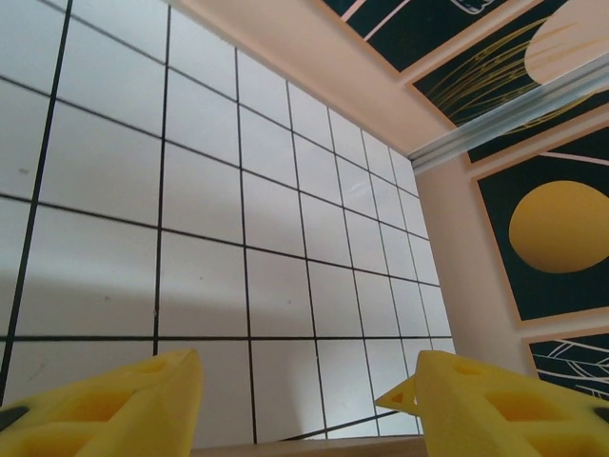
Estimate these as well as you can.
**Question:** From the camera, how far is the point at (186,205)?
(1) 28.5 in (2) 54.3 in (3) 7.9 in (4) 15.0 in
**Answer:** (4) 15.0 in

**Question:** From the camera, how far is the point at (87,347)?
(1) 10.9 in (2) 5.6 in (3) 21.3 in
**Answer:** (1) 10.9 in

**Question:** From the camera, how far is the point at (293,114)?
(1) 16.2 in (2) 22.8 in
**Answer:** (2) 22.8 in

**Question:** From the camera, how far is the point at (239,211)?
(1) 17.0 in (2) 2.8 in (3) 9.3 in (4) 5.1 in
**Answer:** (1) 17.0 in

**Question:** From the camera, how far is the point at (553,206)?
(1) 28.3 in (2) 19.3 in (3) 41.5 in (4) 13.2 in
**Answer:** (1) 28.3 in

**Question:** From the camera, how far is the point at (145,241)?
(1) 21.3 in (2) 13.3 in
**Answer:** (2) 13.3 in

